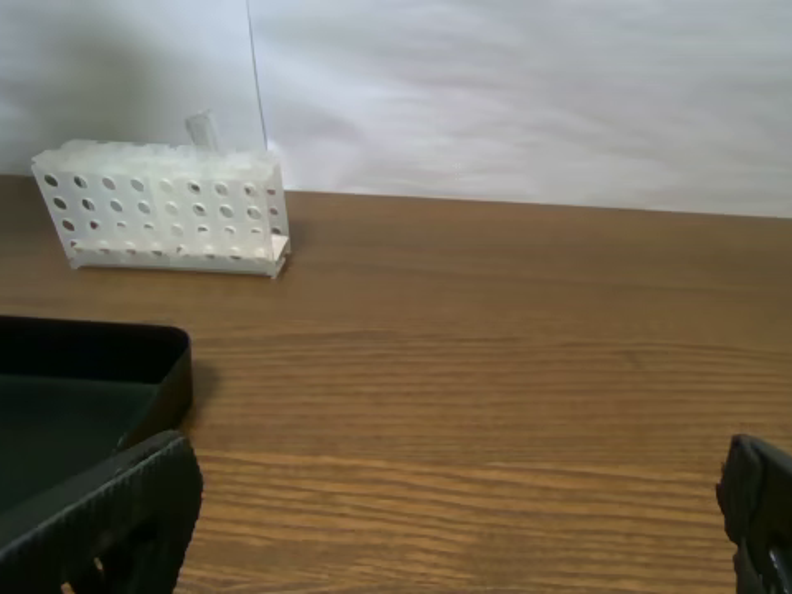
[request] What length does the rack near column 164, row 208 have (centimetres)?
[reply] 19.0 cm
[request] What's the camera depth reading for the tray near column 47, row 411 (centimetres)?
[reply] 32.1 cm
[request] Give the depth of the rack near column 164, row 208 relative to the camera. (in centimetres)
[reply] 43.5 cm
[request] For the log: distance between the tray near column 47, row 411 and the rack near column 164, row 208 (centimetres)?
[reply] 18.2 cm
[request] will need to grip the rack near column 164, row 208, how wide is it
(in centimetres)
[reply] 10.2 cm
